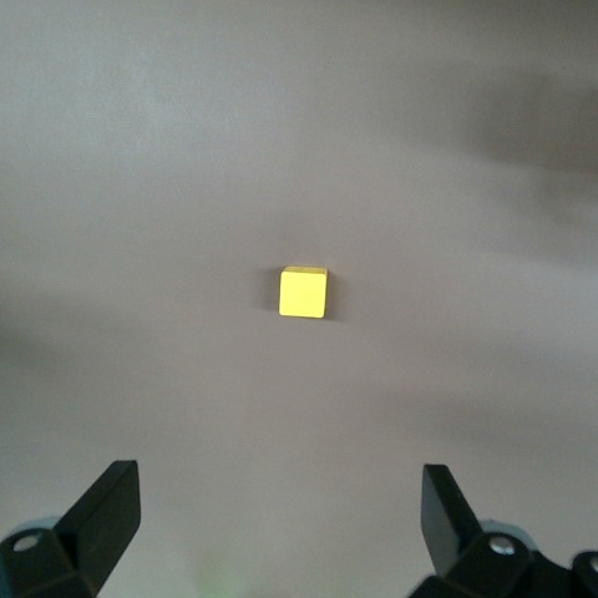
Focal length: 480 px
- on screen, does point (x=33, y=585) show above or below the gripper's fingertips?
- below
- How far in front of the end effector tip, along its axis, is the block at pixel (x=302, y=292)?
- 37.4 cm
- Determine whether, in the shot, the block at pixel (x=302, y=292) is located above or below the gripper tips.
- above
